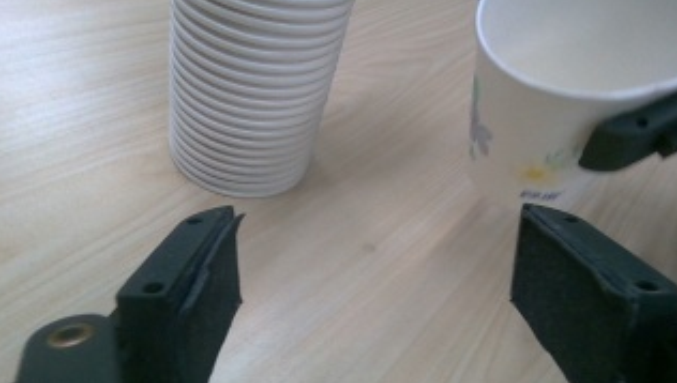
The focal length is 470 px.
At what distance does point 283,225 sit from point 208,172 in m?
0.043

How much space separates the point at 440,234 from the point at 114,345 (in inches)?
7.84

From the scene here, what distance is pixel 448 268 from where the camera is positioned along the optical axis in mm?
229

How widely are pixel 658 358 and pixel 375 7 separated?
41.4cm

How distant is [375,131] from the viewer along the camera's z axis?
0.963 feet

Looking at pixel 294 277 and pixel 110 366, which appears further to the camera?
pixel 294 277

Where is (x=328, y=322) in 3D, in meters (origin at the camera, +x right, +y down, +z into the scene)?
(-0.004, 0.054, 0.190)

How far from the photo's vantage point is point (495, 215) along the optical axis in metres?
0.268

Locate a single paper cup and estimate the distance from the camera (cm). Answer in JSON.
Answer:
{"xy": [588, 69], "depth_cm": 18.7}

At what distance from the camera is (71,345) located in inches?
2.49

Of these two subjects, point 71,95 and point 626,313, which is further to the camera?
point 71,95

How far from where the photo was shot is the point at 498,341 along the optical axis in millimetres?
206

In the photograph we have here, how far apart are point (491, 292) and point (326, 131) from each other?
0.130 m

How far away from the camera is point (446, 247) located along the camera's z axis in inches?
9.41

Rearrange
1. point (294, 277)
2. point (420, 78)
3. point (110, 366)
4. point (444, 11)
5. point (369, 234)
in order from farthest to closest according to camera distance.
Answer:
point (444, 11), point (420, 78), point (369, 234), point (294, 277), point (110, 366)

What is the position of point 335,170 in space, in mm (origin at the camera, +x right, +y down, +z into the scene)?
(-2, -12, 258)

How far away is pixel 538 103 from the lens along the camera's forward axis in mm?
148

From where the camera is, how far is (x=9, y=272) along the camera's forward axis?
0.168 m
